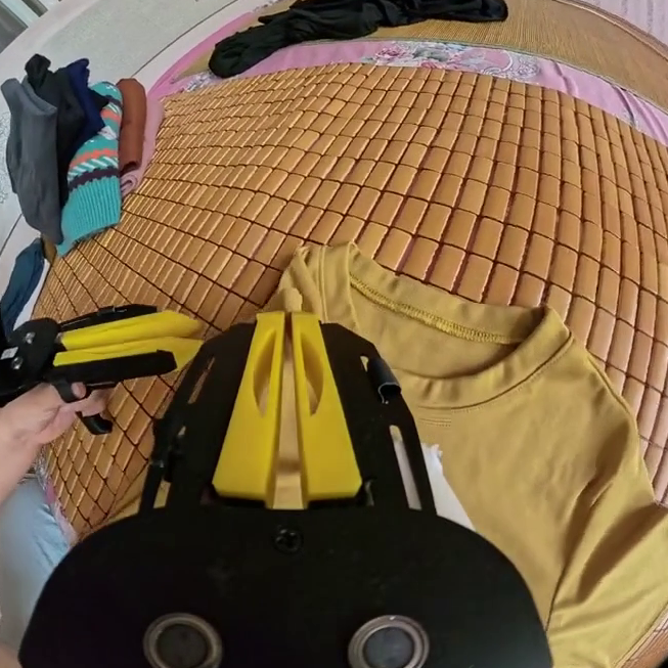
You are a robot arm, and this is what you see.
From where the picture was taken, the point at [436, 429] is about 19 cm away.
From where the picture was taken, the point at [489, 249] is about 21 cm away.
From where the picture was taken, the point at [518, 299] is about 20 cm away.
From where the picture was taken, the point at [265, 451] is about 7 cm away.
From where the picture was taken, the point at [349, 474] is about 6 cm away.
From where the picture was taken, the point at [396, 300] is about 22 cm away.
